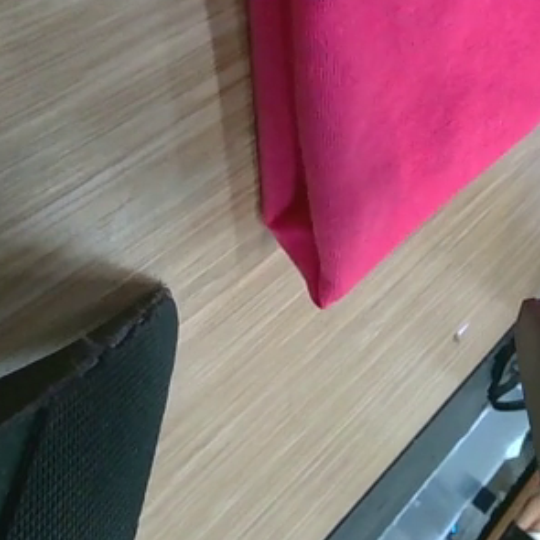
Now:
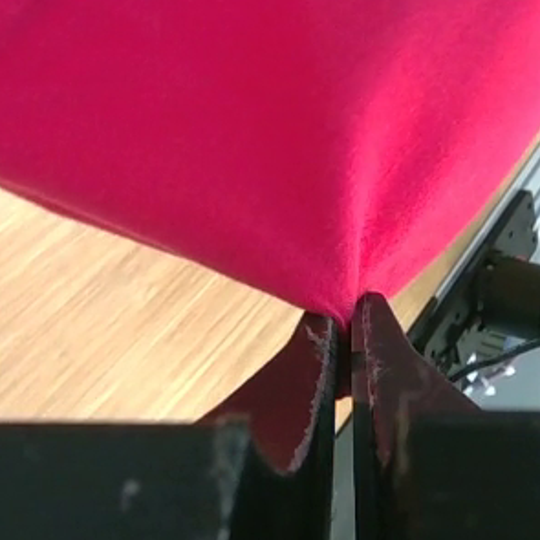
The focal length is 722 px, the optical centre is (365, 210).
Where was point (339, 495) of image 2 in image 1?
on the gripper
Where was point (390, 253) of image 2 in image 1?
moved
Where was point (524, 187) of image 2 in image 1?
out of view
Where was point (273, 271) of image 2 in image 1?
moved
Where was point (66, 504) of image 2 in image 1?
on the gripper
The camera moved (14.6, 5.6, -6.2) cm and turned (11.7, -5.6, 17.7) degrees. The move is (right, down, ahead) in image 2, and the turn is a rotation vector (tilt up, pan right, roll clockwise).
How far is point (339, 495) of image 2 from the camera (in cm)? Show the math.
In image 1: it moves with the camera, so can't triangulate
Depth ≈ 7.8 cm
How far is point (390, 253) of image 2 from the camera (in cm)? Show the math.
In image 1: it moved, so can't triangulate
Depth ≈ 14.6 cm
